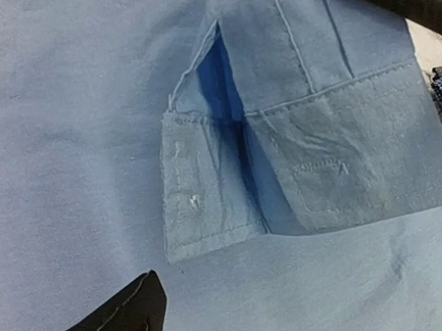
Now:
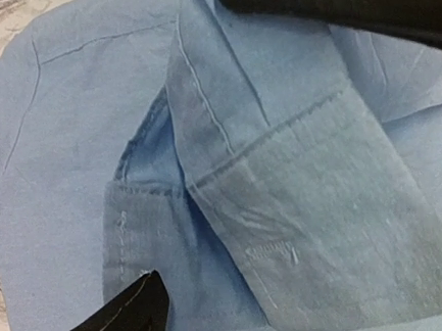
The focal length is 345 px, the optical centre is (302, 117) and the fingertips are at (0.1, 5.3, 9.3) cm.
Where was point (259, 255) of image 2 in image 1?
[305, 170]
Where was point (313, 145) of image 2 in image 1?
[385, 94]
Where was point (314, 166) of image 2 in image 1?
[382, 107]
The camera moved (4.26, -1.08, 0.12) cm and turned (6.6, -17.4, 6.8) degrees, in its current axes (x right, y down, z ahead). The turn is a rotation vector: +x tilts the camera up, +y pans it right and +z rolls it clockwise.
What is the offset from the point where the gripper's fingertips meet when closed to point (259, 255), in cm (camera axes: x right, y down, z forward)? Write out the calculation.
Match in image 1: (305, 170)
Lens distortion: noticeable, but triangulation still works here
Without the rotation = (305, 170) rotated by (-6.6, 17.4, -6.8) degrees = (424, 209)
Shift in x = 424 - 259 = 165 px
Pixels from centre = 424 - 302 = 122 px
Depth = (focal length · move right - pixels from centre · move ahead) / shift = (345 · 4.26 - 122 · 0.12) / 165 = (1469.7 - 14.64) / 165 = 1455.06 / 165 = 8.8 cm
Right of the camera ≈ -1.2 cm
Down from the camera ≈ 3.8 cm
From the fingertips = (right, down, depth) - fingertips = (-1.2, 3.8, 8.8) - (0.1, 5.3, 9.3) = (-1.3, -1.5, -0.5) cm
Would closing now pinch that exact spot? maybe
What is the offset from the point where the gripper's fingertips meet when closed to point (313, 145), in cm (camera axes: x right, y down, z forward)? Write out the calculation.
Match in image 1: (385, 94)
Lens distortion: small
Without the rotation = (385, 94) rotated by (-6.6, 17.4, -6.8) degrees = (507, 116)
Shift in x = 507 - 313 = 194 px
Pixels from centre = 507 - 302 = 205 px
Depth = (focal length · move right - pixels from centre · move ahead) / shift = (345 · 4.26 - 205 · 0.12) / 194 = (1469.7 - 24.6) / 194 = 1445.1 / 194 = 7.4 cm
Right of the camera = (x - centre x) · depth / focal length = (313 - 302) · 7.4 / 345 = 0.2 cm
Down from the camera = (y - centre y) · depth / focal length = (145 - 117) · 7.4 / 345 = 0.6 cm
From the fingertips = (right, down, depth) - fingertips = (0.2, 0.6, 7.4) - (0.1, 5.3, 9.3) = (0.1, -4.7, -1.9) cm
Would closing now pinch that exact spot? no
